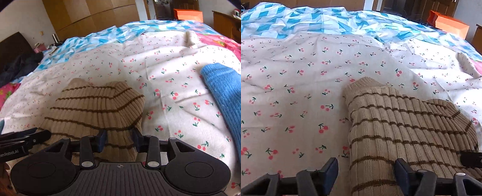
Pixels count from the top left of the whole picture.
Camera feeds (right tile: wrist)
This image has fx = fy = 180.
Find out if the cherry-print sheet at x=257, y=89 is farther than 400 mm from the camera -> no
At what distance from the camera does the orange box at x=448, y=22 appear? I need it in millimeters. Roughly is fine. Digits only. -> 1012
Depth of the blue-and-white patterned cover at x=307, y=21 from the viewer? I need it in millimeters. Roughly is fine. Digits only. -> 660
